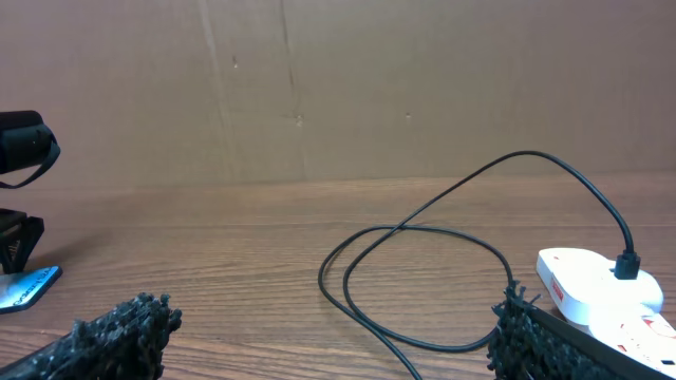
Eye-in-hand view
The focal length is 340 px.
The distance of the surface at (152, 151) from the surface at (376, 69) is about 475 mm.
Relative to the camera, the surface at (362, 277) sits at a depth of 395 mm.
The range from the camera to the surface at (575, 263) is 333 mm.
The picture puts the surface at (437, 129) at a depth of 591 mm.
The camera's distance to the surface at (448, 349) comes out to 295 mm.
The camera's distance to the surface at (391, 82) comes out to 572 mm.
